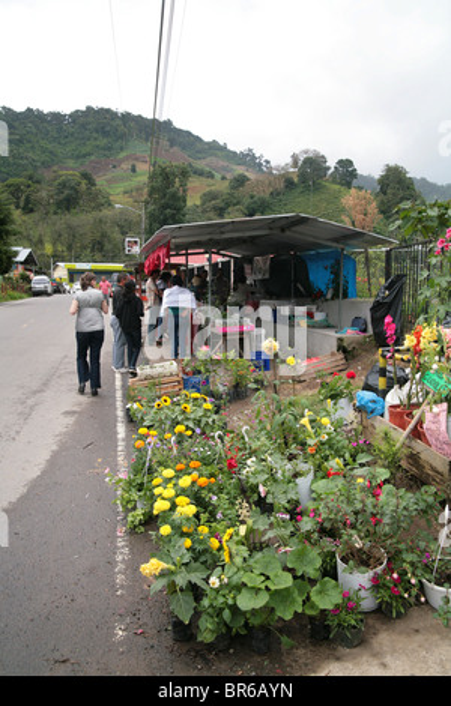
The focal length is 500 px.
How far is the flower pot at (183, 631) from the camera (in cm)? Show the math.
Endpoints: (177, 618), (177, 642)
Physical size ~ 13.2 cm
Size in pixels = 642 - 618 = 24 px
Distance = focal length * physical size / size in pixels = 500 * 13.2 / 24 = 275.0 cm
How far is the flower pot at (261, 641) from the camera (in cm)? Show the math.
Endpoints: (260, 628), (260, 655)
Physical size ~ 14.3 cm
Size in pixels = 655 - 628 = 27 px
Distance = focal length * physical size / size in pixels = 500 * 14.3 / 27 = 264.8 cm
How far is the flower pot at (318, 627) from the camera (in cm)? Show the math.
Endpoints: (319, 616), (319, 641)
Physical size ~ 13.5 cm
Size in pixels = 641 - 616 = 25 px
Distance = focal length * physical size / size in pixels = 500 * 13.5 / 25 = 270.0 cm
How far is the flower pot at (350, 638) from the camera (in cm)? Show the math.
Endpoints: (333, 639), (364, 636)
Physical size ~ 16.4 cm
Size in pixels = sqrt((364 - 333)**2 + (639 - 636)**2) = 31 px
Distance = focal length * physical size / size in pixels = 500 * 16.4 / 31 = 264.5 cm
